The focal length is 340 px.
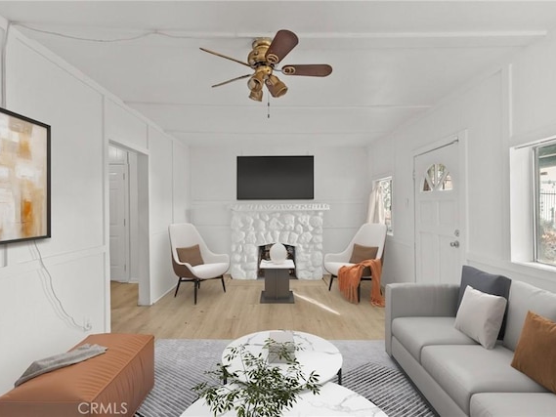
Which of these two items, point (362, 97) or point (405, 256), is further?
point (405, 256)

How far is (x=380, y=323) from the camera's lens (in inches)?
148

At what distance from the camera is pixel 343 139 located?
18.4 feet

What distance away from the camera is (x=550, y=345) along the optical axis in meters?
1.65

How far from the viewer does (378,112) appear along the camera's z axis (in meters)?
4.09

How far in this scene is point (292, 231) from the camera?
614 cm

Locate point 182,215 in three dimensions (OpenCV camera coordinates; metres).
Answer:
(-1.67, 0.12, 5.92)

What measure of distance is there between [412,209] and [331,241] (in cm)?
223

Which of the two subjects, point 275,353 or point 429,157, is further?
point 429,157

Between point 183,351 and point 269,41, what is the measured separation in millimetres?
2650

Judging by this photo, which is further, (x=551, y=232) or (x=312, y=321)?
(x=312, y=321)

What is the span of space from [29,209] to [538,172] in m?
3.61

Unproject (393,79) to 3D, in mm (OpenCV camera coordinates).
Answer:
(1034, -1157, 3037)

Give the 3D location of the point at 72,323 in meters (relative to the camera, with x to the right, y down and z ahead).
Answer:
(-1.65, 0.93, 2.72)

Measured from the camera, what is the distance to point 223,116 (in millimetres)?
4214

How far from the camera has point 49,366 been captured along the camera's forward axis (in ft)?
6.24

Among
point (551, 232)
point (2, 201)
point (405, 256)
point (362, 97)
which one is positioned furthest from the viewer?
point (405, 256)

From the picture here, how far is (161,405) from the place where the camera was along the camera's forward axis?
7.40 ft

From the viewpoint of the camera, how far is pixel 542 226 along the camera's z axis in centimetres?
250

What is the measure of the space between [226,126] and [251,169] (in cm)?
162

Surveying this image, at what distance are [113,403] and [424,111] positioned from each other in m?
4.05

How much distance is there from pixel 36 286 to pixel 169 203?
3007 mm

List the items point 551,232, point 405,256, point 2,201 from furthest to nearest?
point 405,256, point 551,232, point 2,201
